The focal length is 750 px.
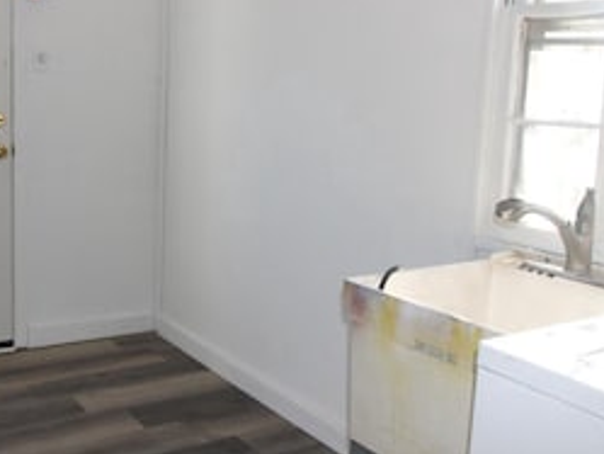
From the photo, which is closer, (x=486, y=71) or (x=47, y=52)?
(x=486, y=71)

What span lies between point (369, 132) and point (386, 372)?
1.09 m

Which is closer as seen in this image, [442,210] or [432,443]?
[432,443]

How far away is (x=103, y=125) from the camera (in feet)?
11.7

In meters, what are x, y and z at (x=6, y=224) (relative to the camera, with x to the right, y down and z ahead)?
(-1.41, -0.01, 3.37)

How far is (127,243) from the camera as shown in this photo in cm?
379

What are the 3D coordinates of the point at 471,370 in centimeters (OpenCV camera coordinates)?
(32, 28, 159)

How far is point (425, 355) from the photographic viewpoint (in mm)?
1681

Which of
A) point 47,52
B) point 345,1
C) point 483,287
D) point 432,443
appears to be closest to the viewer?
point 432,443

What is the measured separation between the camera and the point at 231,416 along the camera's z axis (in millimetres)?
3061

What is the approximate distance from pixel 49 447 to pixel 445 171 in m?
1.68

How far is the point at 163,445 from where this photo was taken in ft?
9.04

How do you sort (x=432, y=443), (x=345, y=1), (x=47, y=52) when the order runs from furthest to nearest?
(x=47, y=52) > (x=345, y=1) > (x=432, y=443)

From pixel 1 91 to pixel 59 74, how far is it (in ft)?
0.97

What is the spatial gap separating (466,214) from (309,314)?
0.86 meters

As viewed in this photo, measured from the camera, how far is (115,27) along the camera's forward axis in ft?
11.6

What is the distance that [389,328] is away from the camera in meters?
1.75

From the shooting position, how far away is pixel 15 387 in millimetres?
3092

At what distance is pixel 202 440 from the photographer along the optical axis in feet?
9.28

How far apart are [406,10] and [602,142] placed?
0.75m

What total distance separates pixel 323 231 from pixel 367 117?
47 cm

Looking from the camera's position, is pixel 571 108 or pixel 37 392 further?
pixel 37 392

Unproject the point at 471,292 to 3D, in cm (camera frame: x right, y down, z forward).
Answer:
(43, 17, 210)
